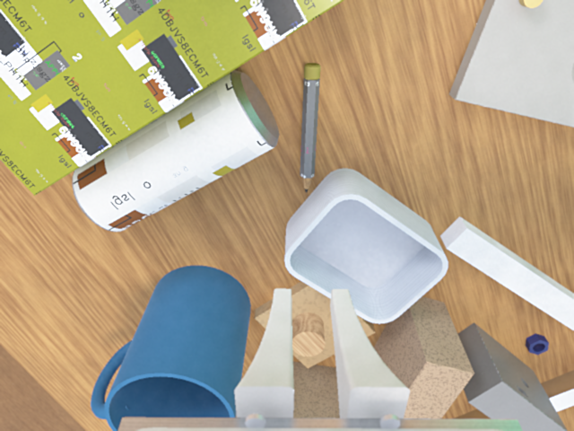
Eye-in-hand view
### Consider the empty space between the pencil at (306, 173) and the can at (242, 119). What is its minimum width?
1.9 cm

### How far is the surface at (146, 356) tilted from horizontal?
90 degrees

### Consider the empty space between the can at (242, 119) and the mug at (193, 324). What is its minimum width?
6.1 cm

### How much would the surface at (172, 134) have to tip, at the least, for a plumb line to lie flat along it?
53 degrees

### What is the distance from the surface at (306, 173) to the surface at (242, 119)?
7.8 cm

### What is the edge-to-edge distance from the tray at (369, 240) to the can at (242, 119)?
4.9 cm

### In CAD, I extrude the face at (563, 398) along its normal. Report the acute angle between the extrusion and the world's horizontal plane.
89 degrees

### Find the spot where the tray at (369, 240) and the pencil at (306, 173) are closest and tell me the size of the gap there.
0.5 cm

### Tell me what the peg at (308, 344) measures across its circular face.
2.7 cm

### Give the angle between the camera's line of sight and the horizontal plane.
61 degrees

